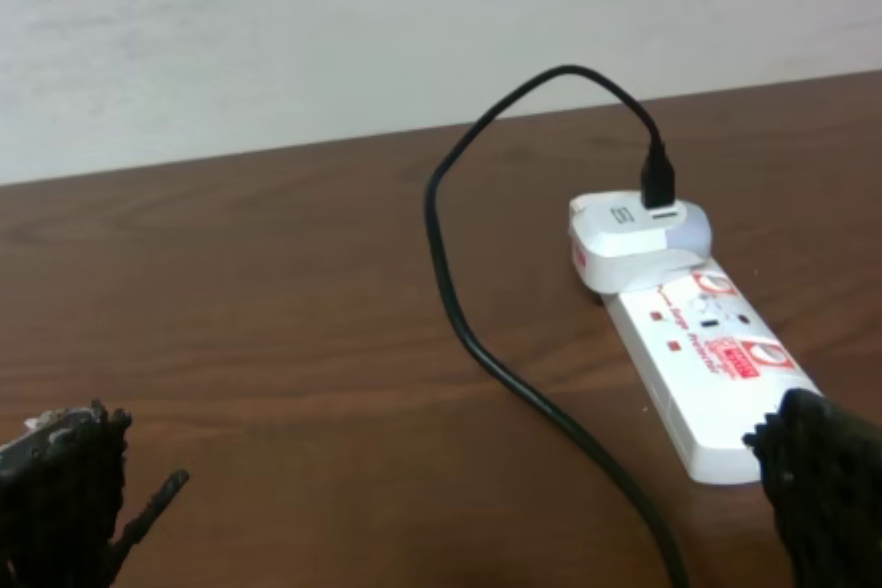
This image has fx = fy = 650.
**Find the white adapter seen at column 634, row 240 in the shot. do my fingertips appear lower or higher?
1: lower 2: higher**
1: lower

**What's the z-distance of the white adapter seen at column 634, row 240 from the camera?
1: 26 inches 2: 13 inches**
2: 13 inches

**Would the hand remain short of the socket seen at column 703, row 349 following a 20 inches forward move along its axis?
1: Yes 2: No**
2: No

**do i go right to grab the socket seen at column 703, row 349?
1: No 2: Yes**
2: Yes

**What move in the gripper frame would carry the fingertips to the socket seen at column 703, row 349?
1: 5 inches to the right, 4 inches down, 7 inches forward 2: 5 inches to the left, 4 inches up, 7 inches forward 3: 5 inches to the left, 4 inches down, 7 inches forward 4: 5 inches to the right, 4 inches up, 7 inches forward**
1: 5 inches to the right, 4 inches down, 7 inches forward

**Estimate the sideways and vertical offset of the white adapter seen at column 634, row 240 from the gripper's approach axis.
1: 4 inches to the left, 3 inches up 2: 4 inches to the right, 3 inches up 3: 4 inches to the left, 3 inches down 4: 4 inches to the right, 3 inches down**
4: 4 inches to the right, 3 inches down

